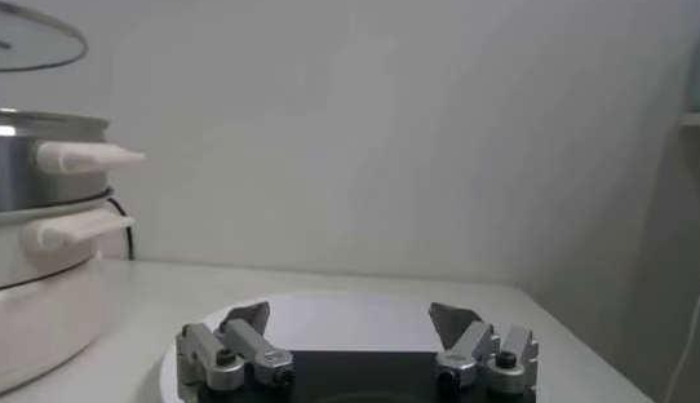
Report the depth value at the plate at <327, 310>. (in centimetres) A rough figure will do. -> approximately 49 cm
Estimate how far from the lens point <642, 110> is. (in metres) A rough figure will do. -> approximately 0.66 m
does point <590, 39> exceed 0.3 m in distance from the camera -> yes
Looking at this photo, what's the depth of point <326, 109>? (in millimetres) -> approximately 654 mm
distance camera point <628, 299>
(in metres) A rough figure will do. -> approximately 0.70 m
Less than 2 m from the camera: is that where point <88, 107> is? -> yes
